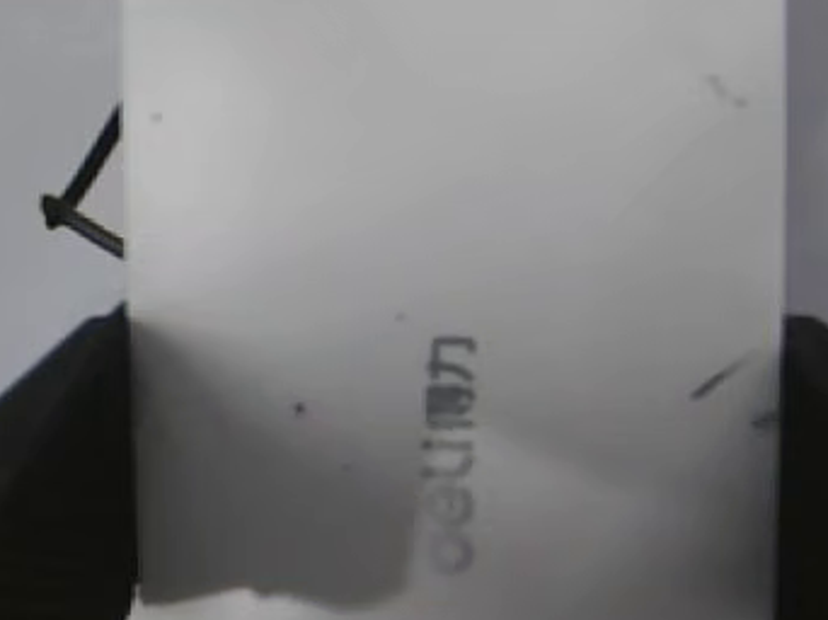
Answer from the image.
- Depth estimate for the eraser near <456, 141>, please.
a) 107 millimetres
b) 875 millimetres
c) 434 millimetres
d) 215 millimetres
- a
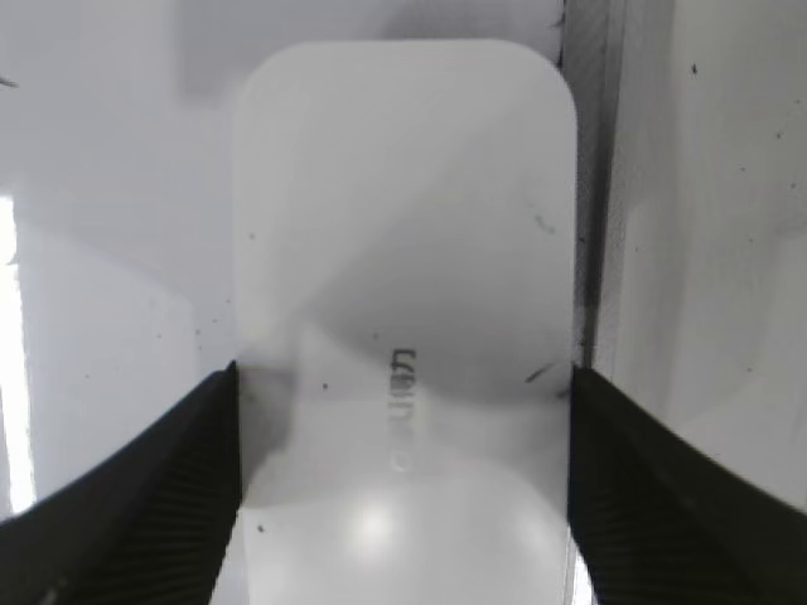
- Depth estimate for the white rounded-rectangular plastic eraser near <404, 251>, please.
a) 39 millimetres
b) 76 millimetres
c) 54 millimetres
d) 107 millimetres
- d
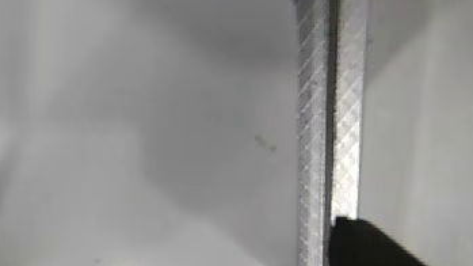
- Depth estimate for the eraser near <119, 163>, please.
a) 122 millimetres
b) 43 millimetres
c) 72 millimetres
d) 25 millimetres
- a
